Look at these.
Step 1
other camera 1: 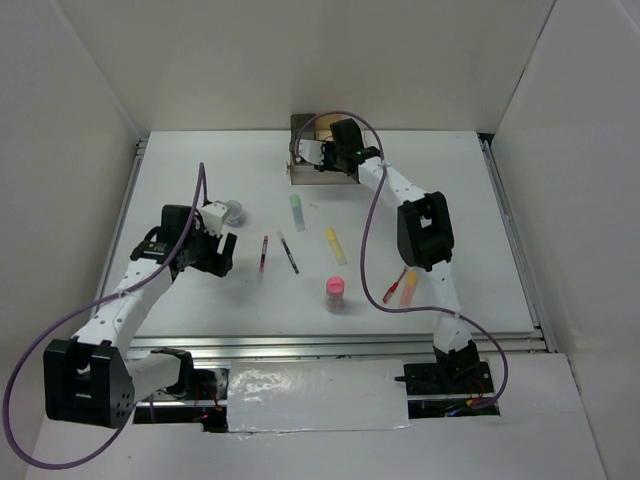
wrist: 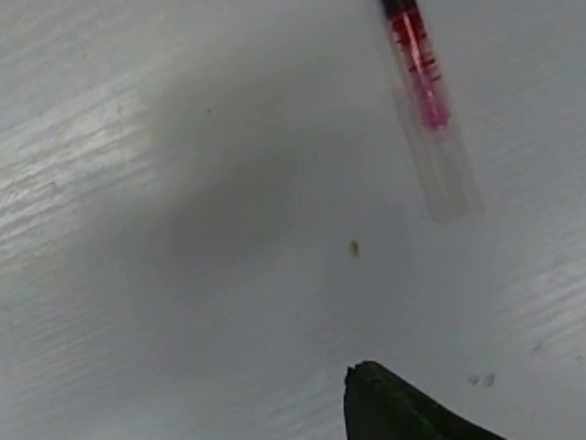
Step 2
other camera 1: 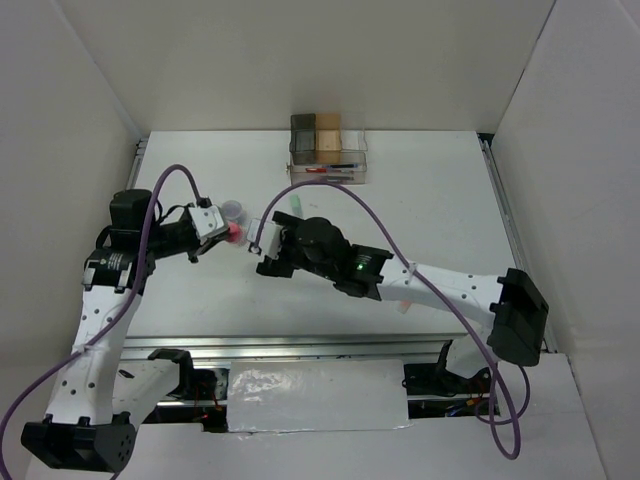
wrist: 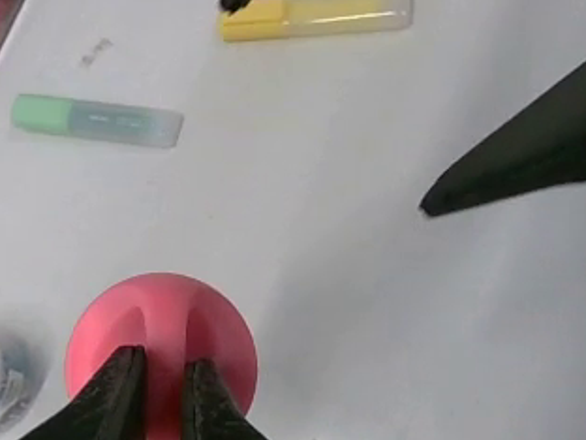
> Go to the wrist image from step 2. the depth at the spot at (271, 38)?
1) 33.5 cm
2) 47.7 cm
2)
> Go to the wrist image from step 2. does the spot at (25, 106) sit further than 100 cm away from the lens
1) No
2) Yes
1)
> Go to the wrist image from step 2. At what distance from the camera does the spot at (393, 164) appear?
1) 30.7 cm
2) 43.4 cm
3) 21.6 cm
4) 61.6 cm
2)
